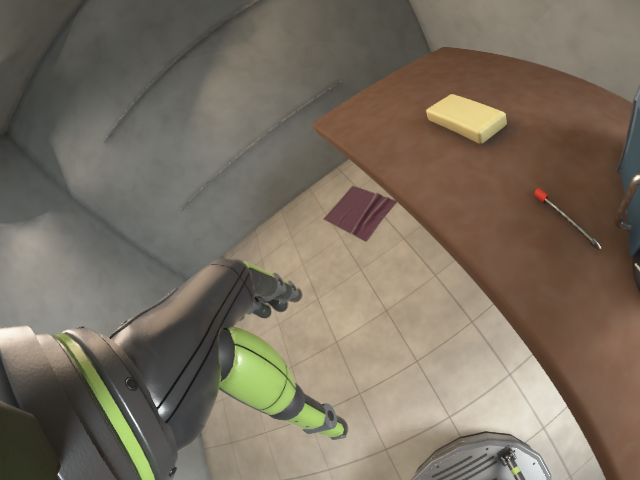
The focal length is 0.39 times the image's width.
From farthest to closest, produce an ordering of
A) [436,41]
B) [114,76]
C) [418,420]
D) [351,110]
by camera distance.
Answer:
[436,41] > [114,76] > [418,420] > [351,110]

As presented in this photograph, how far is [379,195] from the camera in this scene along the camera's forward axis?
161.6 cm

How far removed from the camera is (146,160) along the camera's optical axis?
4.833ft

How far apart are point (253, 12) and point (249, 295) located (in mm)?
1831

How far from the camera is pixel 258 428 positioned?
110.8cm

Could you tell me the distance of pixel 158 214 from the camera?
176.3 cm

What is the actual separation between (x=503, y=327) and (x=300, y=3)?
2.174 meters

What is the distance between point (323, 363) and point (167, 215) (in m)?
1.640

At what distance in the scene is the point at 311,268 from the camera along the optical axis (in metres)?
1.592

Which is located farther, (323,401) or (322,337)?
(322,337)

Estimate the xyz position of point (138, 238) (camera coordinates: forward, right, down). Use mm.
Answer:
(1807, -1589, -13)

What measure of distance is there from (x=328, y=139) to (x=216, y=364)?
0.761 m

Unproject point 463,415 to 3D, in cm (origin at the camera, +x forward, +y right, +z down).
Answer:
(71.7, 57.3, 70.1)

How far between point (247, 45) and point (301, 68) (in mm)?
414

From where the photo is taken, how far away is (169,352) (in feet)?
0.201

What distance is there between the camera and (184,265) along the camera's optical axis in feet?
7.075

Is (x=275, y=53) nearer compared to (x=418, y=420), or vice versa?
(x=418, y=420)

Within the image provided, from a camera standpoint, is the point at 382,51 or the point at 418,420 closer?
the point at 418,420

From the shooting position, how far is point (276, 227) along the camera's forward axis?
2.040 metres

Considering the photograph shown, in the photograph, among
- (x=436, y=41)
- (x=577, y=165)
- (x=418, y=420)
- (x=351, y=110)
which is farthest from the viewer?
(x=436, y=41)

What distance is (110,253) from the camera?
1.511 meters

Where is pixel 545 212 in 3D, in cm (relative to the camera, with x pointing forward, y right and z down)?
(27.0, 34.0, -4.1)

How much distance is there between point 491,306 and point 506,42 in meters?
1.553
